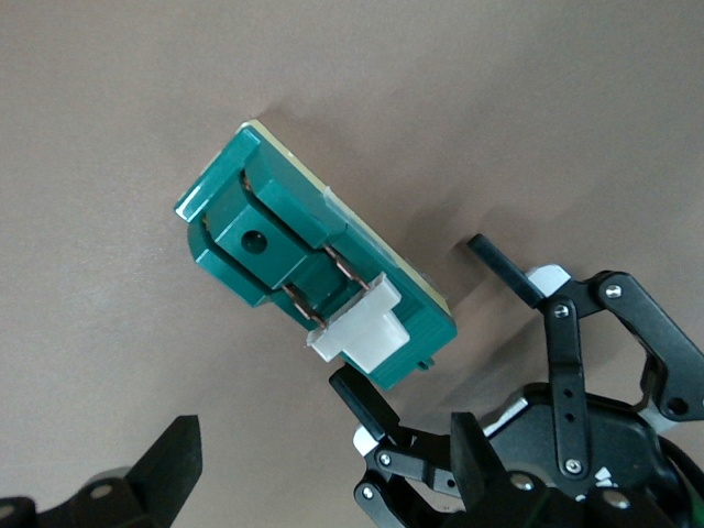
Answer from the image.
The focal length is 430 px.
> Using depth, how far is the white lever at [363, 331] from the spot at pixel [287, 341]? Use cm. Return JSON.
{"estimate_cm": 6.6}
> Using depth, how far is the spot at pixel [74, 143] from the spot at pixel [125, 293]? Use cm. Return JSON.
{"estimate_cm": 6.8}
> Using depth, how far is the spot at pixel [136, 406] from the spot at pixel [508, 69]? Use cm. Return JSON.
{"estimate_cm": 23.8}
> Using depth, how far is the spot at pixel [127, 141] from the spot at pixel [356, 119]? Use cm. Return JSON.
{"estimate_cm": 9.3}
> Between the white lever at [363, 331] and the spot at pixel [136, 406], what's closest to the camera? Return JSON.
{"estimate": "white lever at [363, 331]"}
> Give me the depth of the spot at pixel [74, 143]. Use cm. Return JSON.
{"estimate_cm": 17.0}
